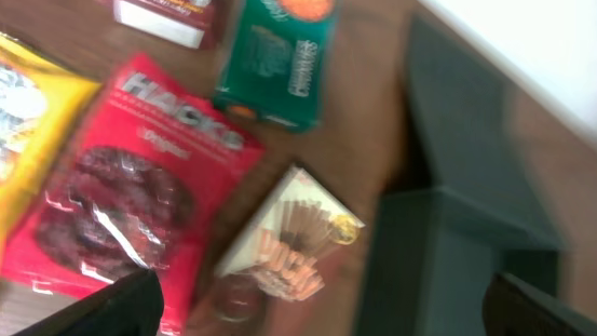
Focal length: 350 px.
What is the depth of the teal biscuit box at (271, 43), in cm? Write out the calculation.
True size ≈ 7.4 cm
Endpoints: (233, 37), (325, 52)
Apparent size = √((325 - 233)² + (52 - 37)²) = 93 px
Distance from the camera = focal length × true size / apparent size = 350 × 7.4 / 93 = 27.8 cm
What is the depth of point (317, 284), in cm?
27.1
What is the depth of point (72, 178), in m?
0.207
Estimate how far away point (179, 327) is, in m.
0.222
